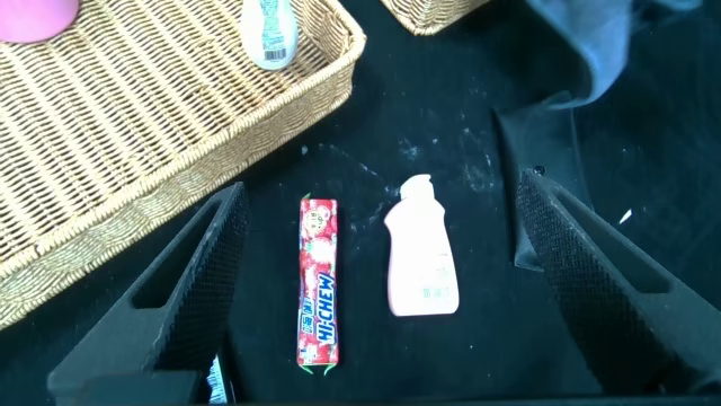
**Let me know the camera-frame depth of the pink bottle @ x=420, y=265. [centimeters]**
28.1 centimeters

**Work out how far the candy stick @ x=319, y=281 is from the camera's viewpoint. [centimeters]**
27.7 centimeters

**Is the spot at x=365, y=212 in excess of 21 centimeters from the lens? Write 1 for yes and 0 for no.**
1

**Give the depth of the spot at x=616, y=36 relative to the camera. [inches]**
10.5 inches

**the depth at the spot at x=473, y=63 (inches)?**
15.3 inches

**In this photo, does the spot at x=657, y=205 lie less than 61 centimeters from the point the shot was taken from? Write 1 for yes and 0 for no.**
1

